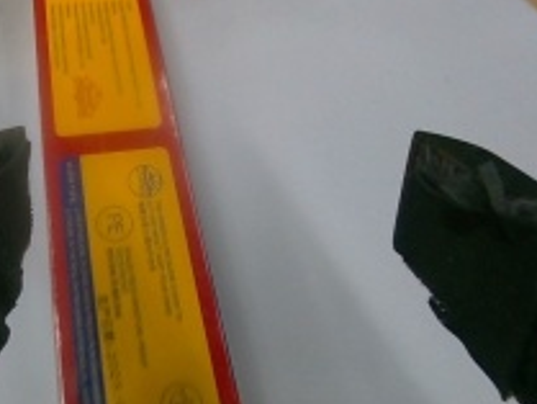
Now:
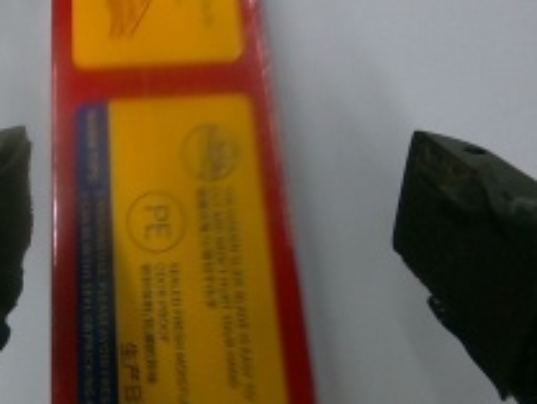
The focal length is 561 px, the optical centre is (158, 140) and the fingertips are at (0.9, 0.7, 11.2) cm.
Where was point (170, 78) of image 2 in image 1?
[118, 139]
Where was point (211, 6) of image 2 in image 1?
[140, 96]
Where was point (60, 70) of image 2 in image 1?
[47, 136]
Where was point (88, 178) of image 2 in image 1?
[69, 201]
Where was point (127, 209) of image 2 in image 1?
[95, 217]
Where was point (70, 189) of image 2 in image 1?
[59, 208]
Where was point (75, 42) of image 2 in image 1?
[56, 121]
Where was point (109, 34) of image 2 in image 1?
[77, 116]
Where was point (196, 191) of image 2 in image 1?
[138, 204]
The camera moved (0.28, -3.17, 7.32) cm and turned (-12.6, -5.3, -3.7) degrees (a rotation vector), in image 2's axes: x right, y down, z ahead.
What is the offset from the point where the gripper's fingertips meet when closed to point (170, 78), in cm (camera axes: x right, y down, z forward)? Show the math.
In image 1: (118, 139)
Lens distortion: small
Corrected for the turn = (118, 139) rotated by (12.6, 5.3, 3.7) degrees = (174, 13)
Disparity in y = 13 - 78 = -65 px
Pixels from centre = 13 - 140 = -127 px
Depth = (focal length × move down - pixels from centre × move ahead) / disparity = (561 × (-3.17) - (-127) × 7.32) / (-65) = (-1778.37 - (-929.64)) / (-65) = -848.73 / (-65) = 13.1 cm
Right of the camera = (x - centre x) × depth / focal length = (170 - 158) × 13.1 / 561 = 0.3 cm
Down from the camera = (y - centre y) × depth / focal length = (78 - 140) × 13.1 / 561 = -1.4 cm
From the fingertips = (right, down, depth) - fingertips = (0.3, -1.4, 13.1) - (0.9, 0.7, 11.2) = (-0.6, -2.1, 1.9) cm
If I closed now, would that point be between the fingertips? no
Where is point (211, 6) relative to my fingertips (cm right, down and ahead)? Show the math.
In image 1: (140, 96)
Lens distortion: small
Corrected for the turn = (140, 96) rotated by (12.6, 5.3, 3.7) degrees = (200, -32)
Disparity in y = -32 - 6 = -38 px
Pixels from centre = -32 - 140 = -172 px
Depth = (focal length × move down - pixels from centre × move ahead) / disparity = (561 × (-3.17) - (-172) × 7.32) / (-38) = (-1778.37 - (-1259.04)) / (-38) = -519.33 / (-38) = 13.7 cm
Right of the camera = (x - centre x) × depth / focal length = (211 - 158) × 13.7 / 561 = 1.3 cm
Down from the camera = (y - centre y) × depth / focal length = (6 - 140) × 13.7 / 561 = -3.3 cm
From the fingertips = (right, down, depth) - fingertips = (1.3, -3.3, 13.7) - (0.9, 0.7, 11.2) = (0.4, -4.0, 2.5) cm
If I closed now, would that point be between the fingertips? no
